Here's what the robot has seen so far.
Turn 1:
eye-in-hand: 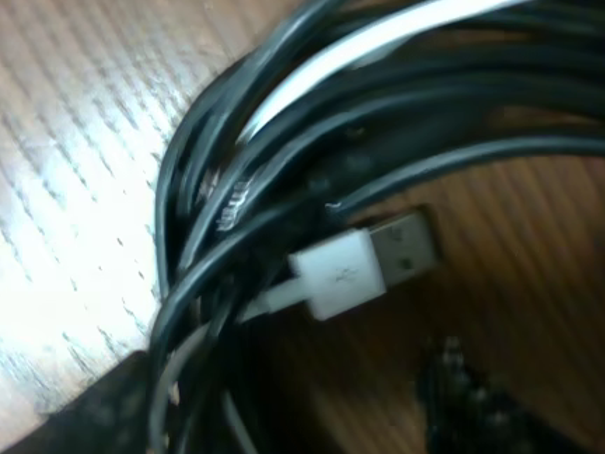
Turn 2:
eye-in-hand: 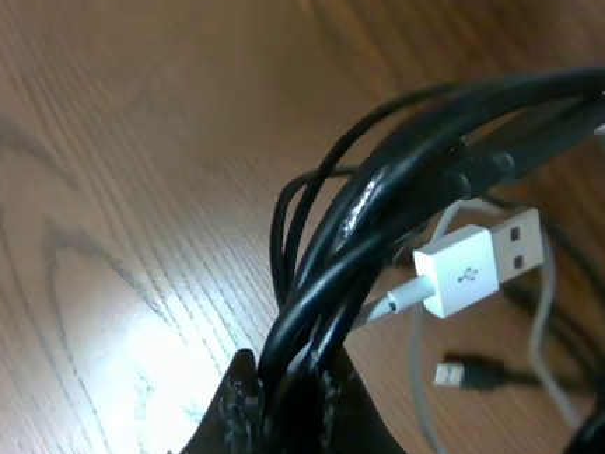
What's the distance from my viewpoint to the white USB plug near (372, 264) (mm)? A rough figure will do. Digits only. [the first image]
93
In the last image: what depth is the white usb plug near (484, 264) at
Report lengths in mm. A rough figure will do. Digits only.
114
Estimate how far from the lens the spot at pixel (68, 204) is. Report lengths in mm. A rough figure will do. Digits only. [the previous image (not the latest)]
107
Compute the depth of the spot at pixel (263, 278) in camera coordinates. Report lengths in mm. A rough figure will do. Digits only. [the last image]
268
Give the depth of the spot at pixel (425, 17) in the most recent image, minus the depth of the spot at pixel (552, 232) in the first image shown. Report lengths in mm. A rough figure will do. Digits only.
167
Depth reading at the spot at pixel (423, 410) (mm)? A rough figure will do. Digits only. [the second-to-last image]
80
